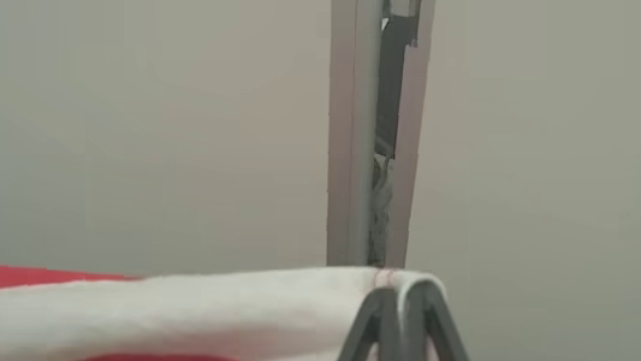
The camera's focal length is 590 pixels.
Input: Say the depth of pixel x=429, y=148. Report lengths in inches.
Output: ~18.4 in.
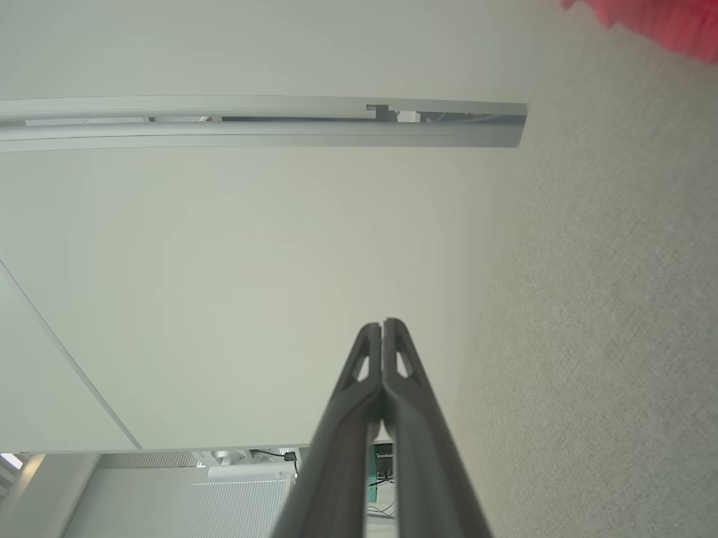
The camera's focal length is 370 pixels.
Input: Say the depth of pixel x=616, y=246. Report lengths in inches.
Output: ~7.6 in.
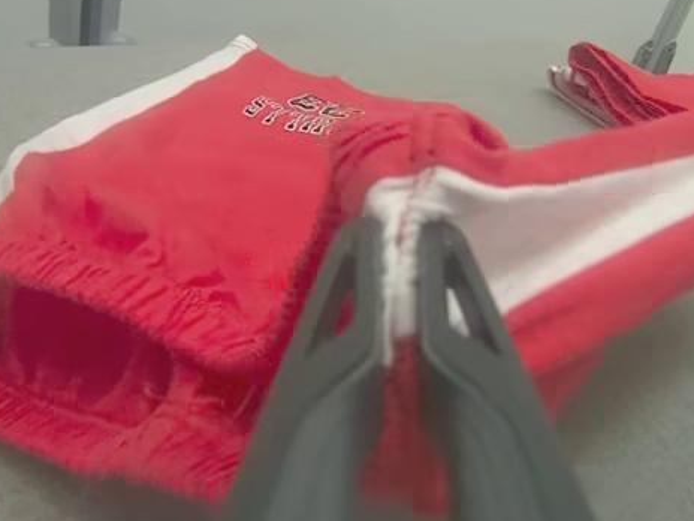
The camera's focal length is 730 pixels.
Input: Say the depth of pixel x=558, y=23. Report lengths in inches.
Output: ~43.2 in.
